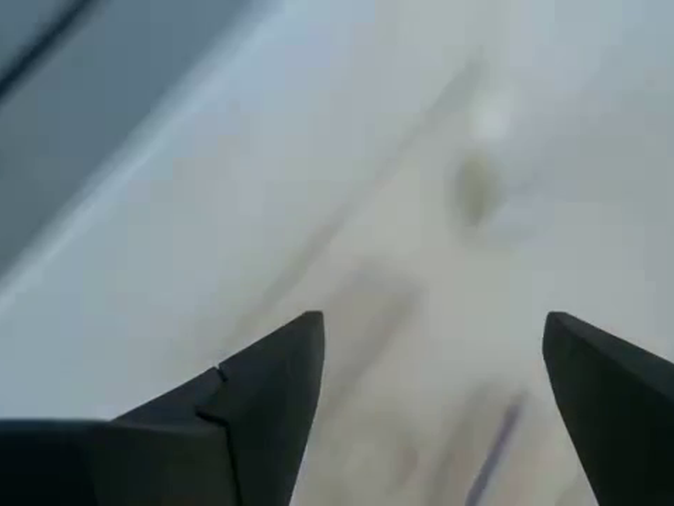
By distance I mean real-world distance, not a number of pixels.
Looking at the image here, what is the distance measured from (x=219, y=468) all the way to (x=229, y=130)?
37.1cm

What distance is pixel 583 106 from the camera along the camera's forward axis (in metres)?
0.36

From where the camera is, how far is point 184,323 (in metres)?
0.38

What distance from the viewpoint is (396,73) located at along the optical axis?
38.5cm

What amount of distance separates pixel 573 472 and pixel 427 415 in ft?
0.38

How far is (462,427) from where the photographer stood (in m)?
0.33

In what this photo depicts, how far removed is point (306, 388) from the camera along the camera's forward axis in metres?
0.10

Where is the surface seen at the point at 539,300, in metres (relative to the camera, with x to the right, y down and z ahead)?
(0.159, 0.037, 0.342)

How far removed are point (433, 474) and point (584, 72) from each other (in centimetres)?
35.0

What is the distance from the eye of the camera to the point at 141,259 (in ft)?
1.28

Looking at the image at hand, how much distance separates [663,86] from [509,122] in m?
0.14

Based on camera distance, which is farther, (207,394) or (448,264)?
(448,264)

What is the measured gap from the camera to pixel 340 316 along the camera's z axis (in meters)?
0.36

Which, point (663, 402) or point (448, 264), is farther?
point (448, 264)

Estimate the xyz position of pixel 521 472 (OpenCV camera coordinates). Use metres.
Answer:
(0.136, 0.162, 0.320)

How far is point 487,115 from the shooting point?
0.37 metres

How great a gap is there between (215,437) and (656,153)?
415 millimetres

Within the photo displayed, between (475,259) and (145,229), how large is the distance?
274mm

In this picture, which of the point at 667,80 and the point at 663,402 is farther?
the point at 667,80

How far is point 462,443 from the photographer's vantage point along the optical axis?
0.33m

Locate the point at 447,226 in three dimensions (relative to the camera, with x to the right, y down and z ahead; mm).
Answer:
(90, -21, 362)
